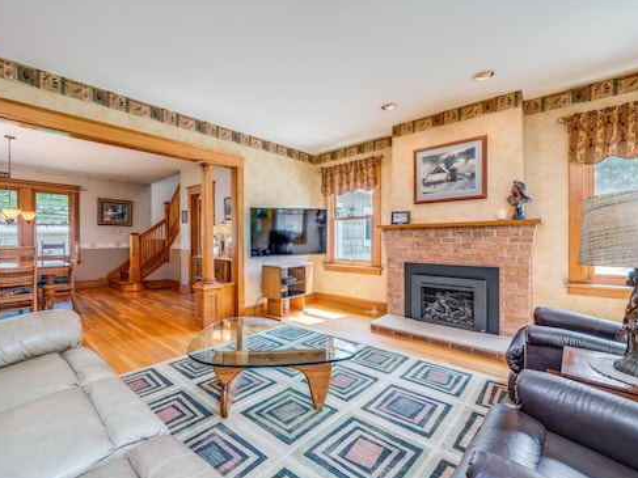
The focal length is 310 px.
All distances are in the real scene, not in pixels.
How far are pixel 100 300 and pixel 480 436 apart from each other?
19.8 ft

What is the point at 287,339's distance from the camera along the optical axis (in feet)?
9.26

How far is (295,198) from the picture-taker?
5005mm

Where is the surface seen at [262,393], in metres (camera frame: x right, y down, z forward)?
(-0.43, 1.14, 2.30)

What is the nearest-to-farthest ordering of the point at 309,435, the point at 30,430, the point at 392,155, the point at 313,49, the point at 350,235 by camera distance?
the point at 30,430 → the point at 309,435 → the point at 313,49 → the point at 392,155 → the point at 350,235

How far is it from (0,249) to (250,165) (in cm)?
302

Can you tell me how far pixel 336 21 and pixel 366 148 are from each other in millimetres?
2812

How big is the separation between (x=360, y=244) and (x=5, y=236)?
671cm

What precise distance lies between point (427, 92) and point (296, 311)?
3.34 m

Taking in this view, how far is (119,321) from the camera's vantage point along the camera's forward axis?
13.2ft

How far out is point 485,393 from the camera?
2394mm

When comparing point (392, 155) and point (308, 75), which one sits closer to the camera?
point (308, 75)

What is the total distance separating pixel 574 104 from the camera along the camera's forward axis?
3.25 metres

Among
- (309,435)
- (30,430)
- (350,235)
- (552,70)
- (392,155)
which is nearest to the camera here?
(30,430)

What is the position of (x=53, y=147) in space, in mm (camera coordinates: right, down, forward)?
(-4044, -1392, 4385)

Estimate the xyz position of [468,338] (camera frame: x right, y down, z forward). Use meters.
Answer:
(1.51, 1.02, 3.34)

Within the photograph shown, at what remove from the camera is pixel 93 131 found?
8.89 ft

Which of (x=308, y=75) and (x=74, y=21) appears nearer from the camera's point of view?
(x=74, y=21)

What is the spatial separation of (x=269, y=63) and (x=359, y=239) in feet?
10.1

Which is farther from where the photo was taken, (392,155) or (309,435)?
(392,155)

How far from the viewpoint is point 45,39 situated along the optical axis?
2.06 meters

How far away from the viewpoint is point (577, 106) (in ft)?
10.6

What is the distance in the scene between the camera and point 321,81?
9.45ft
